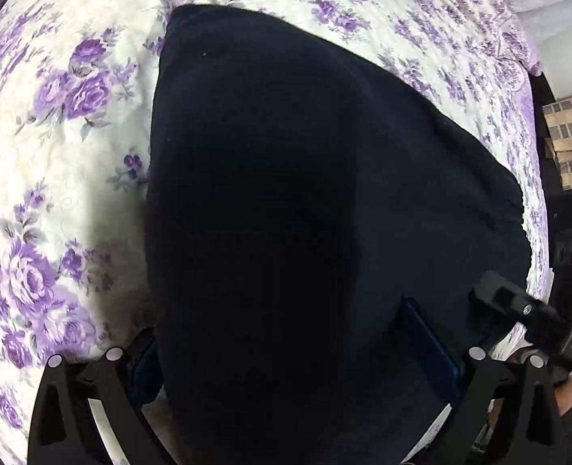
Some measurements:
<question>How far from the camera would you say pixel (453,81) is?
Options: 0.359 metres | 0.198 metres | 0.653 metres</question>
<answer>0.198 metres</answer>
<question>How far is pixel (265,206) from me, looking through this camera?
Options: 0.142 metres | 0.096 metres | 0.044 metres | 0.065 metres</question>
<answer>0.065 metres</answer>
<question>From the camera's point of view, which is nearer: pixel (289,116) or pixel (423,284)?
Options: pixel (423,284) | pixel (289,116)</question>
<answer>pixel (289,116)</answer>
<question>Next: pixel (405,36) or pixel (103,318), which is closer to the camera?
Options: pixel (103,318) | pixel (405,36)</question>
<answer>pixel (103,318)</answer>
<question>Measure how far pixel (193,279) and pixel (405,36) are from each other.
Options: 0.598 metres | 0.273 metres</question>
<answer>0.273 metres</answer>
<question>From the camera, how far is pixel (193,279)?
Options: 0.084 metres | 0.174 metres | 0.058 metres | 0.121 metres</question>
<answer>0.058 metres</answer>
